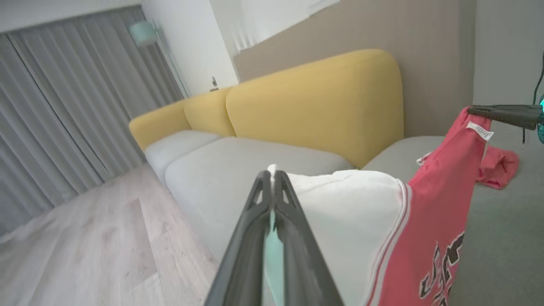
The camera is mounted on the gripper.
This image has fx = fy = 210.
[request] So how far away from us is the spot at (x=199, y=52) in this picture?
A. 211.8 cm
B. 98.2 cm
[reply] A
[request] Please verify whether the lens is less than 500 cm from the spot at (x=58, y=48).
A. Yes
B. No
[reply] A
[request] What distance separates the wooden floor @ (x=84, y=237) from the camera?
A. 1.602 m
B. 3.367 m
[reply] A
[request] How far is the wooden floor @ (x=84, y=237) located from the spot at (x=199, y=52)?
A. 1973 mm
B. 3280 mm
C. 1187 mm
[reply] A
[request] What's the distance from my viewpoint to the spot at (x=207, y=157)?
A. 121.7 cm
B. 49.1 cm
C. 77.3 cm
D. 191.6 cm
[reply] A
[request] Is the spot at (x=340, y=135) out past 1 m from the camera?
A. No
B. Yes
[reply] A
